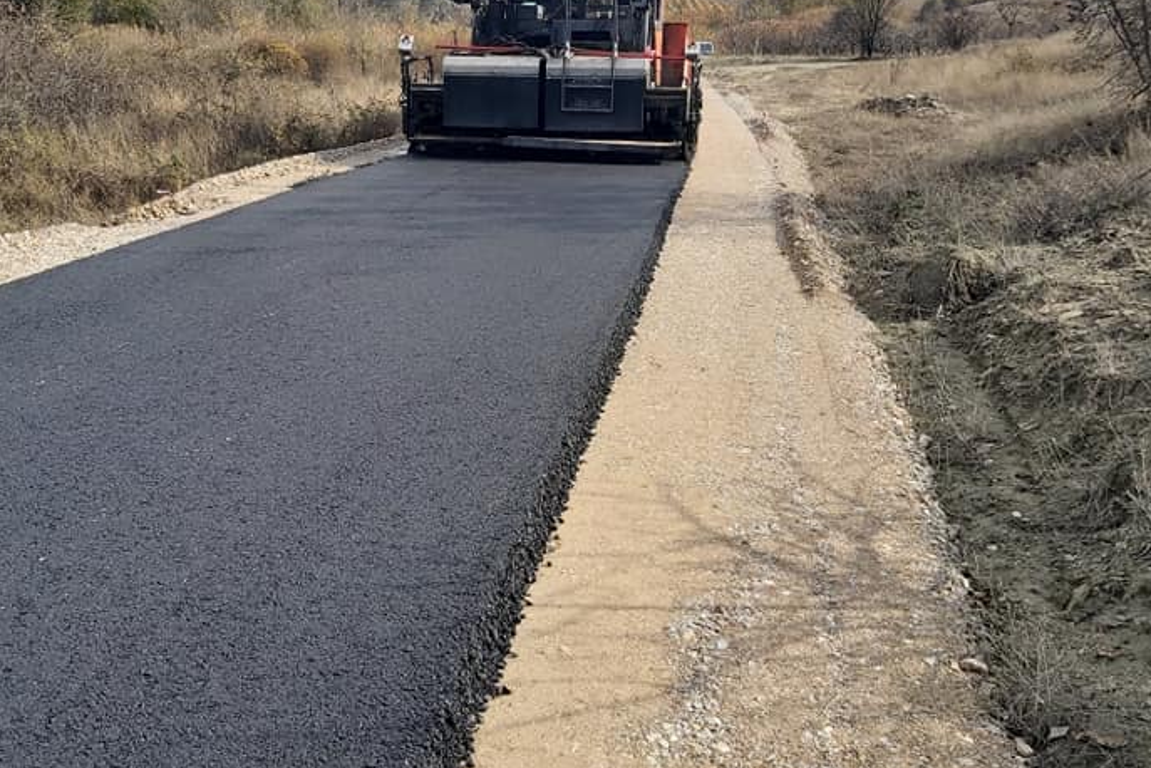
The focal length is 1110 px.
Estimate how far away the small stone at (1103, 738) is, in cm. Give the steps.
Edge pixels: (1081, 732), (1126, 745)
Real size ≈ 11.0 cm
Apparent size = √((1126 − 1081)² + (745 − 732)²) = 47 px
Distance from the camera = focal length × real size / apparent size = 1110 × 11.0 / 47 = 259.8 cm
